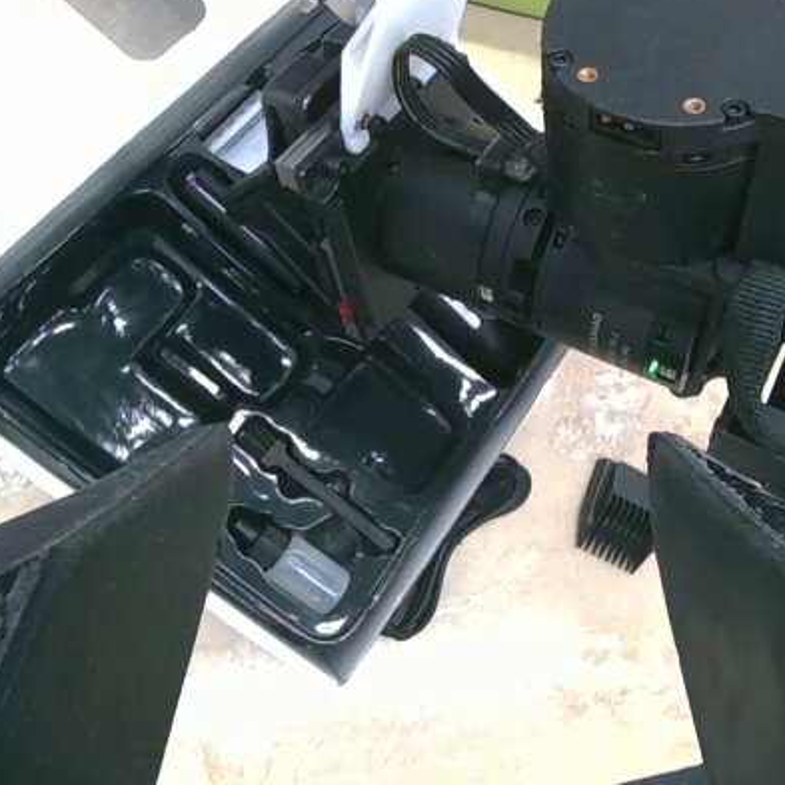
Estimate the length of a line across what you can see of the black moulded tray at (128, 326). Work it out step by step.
Real size ~ 21.1 cm
Edges: (95, 174), (488, 469)
Size in pixels = sqrt((488 - 95)**2 + (469 - 174)**2) = 491 px
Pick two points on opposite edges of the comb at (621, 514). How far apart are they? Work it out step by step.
Real size ~ 5.2 cm
Edges: (606, 560), (636, 471)
Size in pixels = sqrt((636 - 606)**2 + (560 - 471)**2) = 94 px
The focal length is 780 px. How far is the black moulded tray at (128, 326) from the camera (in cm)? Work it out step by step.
Depth = focal length * real size / size in pixels = 780 * 21.1 / 491 = 33.5 cm
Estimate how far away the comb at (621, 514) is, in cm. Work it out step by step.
Depth = focal length * real size / size in pixels = 780 * 5.2 / 94 = 43.1 cm
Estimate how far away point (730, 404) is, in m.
0.187
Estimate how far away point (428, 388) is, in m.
0.366
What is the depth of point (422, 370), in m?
0.363
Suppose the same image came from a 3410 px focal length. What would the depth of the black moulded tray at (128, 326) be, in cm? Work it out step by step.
Depth = focal length * real size / size in pixels = 3410 * 21.1 / 491 = 146.5 cm
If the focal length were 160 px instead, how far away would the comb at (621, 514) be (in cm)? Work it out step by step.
Depth = focal length * real size / size in pixels = 160 * 5.2 / 94 = 8.9 cm
